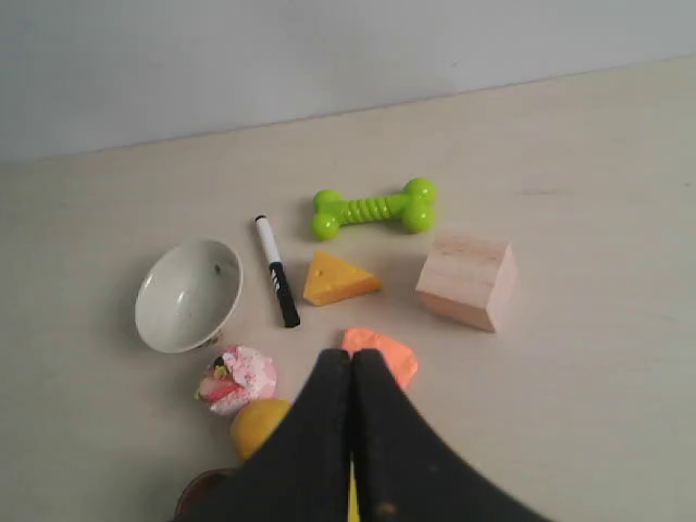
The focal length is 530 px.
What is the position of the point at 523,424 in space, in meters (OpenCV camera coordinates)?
(0.139, 0.145, 0.422)

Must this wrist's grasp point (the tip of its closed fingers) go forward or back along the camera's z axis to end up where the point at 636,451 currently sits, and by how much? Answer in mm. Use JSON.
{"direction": "forward", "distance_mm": 265}

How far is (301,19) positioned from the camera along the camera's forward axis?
1.778ft

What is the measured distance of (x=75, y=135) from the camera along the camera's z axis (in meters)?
0.798

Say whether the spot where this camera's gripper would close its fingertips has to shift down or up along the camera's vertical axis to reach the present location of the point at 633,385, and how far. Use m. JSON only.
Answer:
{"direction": "down", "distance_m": 0.076}

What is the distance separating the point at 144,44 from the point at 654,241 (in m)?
0.553

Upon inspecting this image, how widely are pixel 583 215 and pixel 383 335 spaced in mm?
210

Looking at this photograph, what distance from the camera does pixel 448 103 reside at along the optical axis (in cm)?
60.3

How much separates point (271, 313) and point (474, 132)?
0.288 meters

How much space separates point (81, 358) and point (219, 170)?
0.917 ft

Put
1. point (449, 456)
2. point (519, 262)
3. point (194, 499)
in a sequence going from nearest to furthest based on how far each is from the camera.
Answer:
point (449, 456) → point (194, 499) → point (519, 262)

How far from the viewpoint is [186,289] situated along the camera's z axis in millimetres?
601

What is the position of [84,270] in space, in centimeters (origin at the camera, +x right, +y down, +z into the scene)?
(-34.2, 4.0, 70.6)

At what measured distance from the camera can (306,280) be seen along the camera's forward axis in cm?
56.6

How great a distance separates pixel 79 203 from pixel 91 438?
348 millimetres

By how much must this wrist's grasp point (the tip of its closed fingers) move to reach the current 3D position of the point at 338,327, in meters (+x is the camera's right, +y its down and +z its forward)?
(-0.009, 0.053, 0.404)

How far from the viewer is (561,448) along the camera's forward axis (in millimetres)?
404

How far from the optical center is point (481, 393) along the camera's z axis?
44.4cm

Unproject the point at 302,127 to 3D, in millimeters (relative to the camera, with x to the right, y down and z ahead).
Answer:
(-54, -141, 675)

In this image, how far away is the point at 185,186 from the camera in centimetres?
70.7

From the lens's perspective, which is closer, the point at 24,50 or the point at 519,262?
the point at 519,262

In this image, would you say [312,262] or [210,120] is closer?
[312,262]

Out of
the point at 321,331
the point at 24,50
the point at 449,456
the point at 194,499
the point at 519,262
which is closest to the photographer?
the point at 449,456

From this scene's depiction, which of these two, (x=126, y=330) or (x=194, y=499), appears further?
(x=126, y=330)

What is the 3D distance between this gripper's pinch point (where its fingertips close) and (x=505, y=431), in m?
0.349

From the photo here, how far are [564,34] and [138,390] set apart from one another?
565 mm

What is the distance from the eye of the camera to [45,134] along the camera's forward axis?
0.807 meters
